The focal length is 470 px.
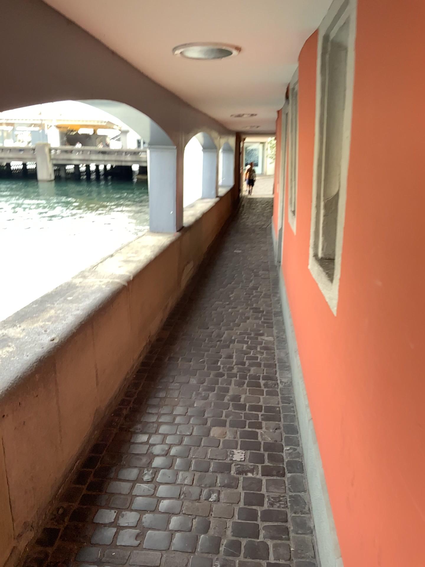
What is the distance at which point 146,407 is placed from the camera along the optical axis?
2.79m

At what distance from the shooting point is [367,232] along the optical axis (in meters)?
1.24

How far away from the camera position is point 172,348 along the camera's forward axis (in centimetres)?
367

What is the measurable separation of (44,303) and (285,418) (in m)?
1.49

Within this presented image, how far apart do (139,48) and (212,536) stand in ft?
7.96

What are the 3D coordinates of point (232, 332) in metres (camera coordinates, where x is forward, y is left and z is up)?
(3.97, -0.17, -0.46)

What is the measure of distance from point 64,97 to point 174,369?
6.35ft

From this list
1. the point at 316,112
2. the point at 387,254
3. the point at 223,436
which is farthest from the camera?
the point at 223,436

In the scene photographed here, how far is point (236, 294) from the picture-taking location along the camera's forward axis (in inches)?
194

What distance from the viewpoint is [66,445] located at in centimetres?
213

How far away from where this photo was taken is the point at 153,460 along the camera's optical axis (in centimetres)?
233

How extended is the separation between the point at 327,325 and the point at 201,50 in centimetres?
175

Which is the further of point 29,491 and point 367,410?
point 29,491

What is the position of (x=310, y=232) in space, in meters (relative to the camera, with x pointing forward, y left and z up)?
(2.56, -0.53, 0.24)

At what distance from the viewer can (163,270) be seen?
4.21m

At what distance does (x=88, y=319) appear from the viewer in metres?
2.42

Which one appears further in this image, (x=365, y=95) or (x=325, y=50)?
(x=325, y=50)

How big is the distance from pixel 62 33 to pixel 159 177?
2782mm

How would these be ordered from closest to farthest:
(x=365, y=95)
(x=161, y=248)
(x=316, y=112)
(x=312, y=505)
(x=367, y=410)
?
(x=367, y=410), (x=365, y=95), (x=312, y=505), (x=316, y=112), (x=161, y=248)

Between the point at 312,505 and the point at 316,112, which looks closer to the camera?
the point at 312,505

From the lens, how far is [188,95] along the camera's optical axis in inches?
176

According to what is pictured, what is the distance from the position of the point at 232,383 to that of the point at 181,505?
3.76 feet

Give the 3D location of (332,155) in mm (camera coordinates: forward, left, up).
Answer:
(2191, -557, 565)
